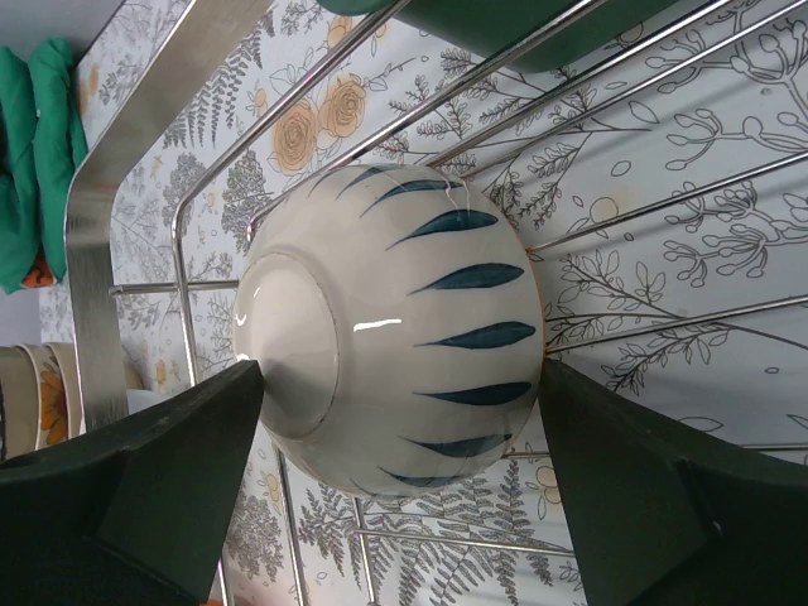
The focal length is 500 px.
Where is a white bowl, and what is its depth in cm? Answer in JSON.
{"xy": [388, 321], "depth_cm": 12.2}
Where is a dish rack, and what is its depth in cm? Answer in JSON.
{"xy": [128, 138], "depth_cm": 14.2}
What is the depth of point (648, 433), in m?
0.089
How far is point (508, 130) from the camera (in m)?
0.180
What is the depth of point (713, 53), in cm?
13.6
